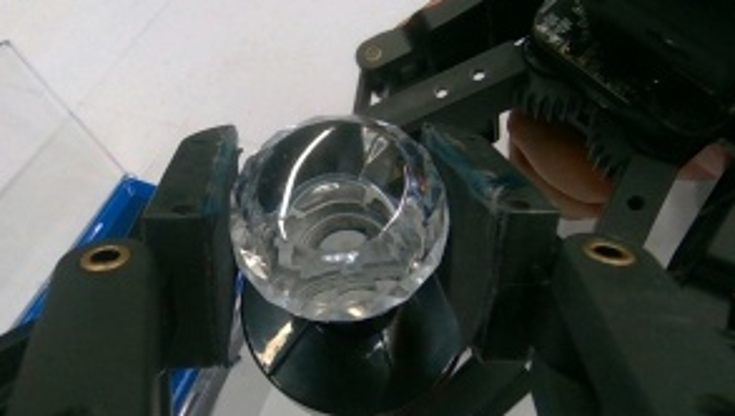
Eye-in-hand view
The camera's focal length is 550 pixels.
Find which of the spot at pixel (272, 392) and the spot at pixel (590, 327) lies farther from the camera. As for the spot at pixel (272, 392) and the spot at pixel (590, 327), the farther away is the spot at pixel (272, 392).
If I'm looking through this camera, how far away is the spot at pixel (232, 76)? No need to be exact. The depth of the spot at pixel (232, 76) is 34 centimeters.
Estimate the camera's range to the spot at pixel (447, 109). No need to be exact. The spot at pixel (447, 109) sits 15 centimeters from the camera.
Are the camera and the spot at pixel (134, 26) separated by more than 20 centimeters? Write 1 for yes and 0 for no. 1
depth of the spot at pixel (467, 266)
No need to be exact. The camera sees the spot at pixel (467, 266) at a depth of 9 centimeters.
what is distance of the spot at pixel (312, 101) to the camera
No need to be exact. The camera sees the spot at pixel (312, 101) at a depth of 32 centimeters.
Measure the spot at pixel (467, 266) to the spot at pixel (590, 327), straight line. No need to be exact. The distance separating the spot at pixel (467, 266) and the spot at pixel (590, 327) is roughly 3 centimeters.
